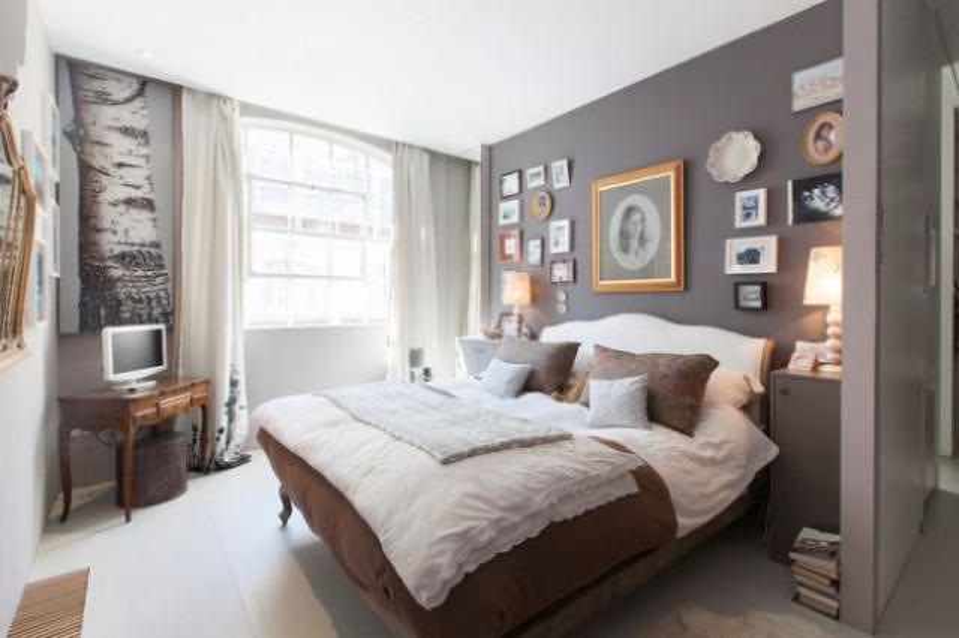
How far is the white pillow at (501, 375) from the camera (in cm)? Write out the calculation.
Edge pixels: (479, 375), (524, 385)
Real size ≈ 30.7 cm
Apparent size = √((524 − 479)² + (385 − 375)²) = 46 px
Focal length ≈ 450 px
Distance from the camera = focal length × real size ÷ apparent size = 450 × 30.7 ÷ 46 = 300.3 cm
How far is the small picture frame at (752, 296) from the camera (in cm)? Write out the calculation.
Edge pixels: (733, 295), (767, 295)
Real size ≈ 20.4 cm
Apparent size = 767 − 733 = 34 px
Distance from the camera = focal length × real size ÷ apparent size = 450 × 20.4 ÷ 34 = 270.0 cm
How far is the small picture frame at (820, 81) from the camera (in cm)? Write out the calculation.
Edge pixels: (791, 92), (843, 76)
Real size ≈ 29.7 cm
Apparent size = √((843 − 791)² + (92 − 76)²) = 54 px
Distance from the camera = focal length × real size ÷ apparent size = 450 × 29.7 ÷ 54 = 247.5 cm
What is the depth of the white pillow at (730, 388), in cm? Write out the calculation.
Edge pixels: (707, 381), (763, 394)
Real size ≈ 30.6 cm
Apparent size = √((763 − 707)² + (394 − 381)²) = 57 px
Distance from the camera = focal length × real size ÷ apparent size = 450 × 30.6 ÷ 57 = 241.6 cm
